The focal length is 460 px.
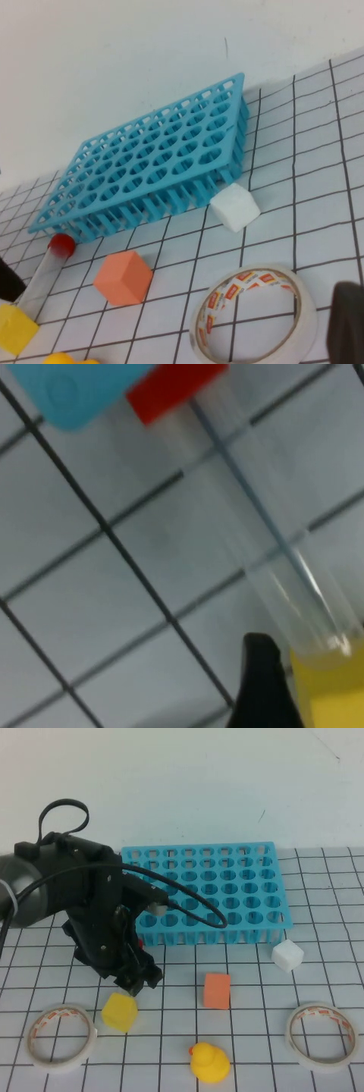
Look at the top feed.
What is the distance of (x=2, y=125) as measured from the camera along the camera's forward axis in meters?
0.779

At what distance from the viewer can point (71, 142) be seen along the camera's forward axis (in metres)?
0.772

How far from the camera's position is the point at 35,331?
0.458 metres

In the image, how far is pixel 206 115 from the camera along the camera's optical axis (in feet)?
1.754

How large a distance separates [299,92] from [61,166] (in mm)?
439

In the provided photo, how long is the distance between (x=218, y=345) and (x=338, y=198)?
161 millimetres

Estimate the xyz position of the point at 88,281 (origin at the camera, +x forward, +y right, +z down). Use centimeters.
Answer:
(48.1, -9.8, 10.5)

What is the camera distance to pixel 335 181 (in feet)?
1.359

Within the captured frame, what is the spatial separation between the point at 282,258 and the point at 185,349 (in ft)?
0.346

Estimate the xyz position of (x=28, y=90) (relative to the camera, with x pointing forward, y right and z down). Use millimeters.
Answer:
(723, -241, -144)

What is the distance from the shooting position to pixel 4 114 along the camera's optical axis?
76.3 cm

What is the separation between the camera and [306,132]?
0.495 m

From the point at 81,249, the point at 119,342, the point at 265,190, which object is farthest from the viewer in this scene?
the point at 81,249

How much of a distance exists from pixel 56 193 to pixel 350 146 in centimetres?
34.9

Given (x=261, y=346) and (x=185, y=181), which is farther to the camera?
(x=185, y=181)

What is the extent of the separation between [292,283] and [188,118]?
0.280 meters

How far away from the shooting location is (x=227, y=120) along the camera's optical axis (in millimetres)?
497

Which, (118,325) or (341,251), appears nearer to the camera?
(341,251)

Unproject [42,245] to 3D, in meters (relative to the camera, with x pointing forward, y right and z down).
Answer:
(0.601, -0.183, 0.084)

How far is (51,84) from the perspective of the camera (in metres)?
0.707

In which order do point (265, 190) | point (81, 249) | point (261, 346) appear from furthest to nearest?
1. point (81, 249)
2. point (265, 190)
3. point (261, 346)

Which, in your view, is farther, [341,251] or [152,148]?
[152,148]
